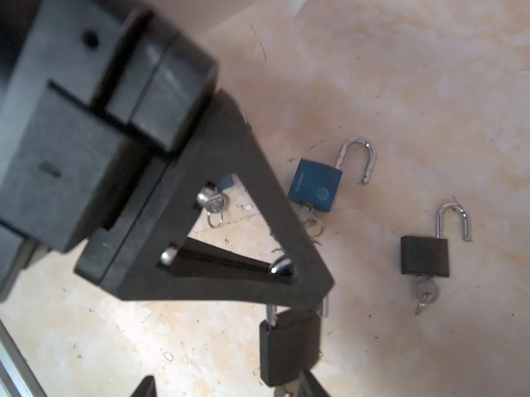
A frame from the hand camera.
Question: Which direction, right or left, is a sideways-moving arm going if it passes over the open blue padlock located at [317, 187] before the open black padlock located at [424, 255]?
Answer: Right.

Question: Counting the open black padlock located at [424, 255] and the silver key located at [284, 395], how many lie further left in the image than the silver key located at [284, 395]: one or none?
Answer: None.

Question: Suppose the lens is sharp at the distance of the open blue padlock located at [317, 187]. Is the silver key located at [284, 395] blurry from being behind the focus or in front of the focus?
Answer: In front of the focus.

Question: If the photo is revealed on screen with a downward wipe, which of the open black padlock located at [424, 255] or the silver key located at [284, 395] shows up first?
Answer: The open black padlock.

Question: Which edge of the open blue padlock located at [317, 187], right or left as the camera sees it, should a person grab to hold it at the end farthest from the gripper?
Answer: Right.

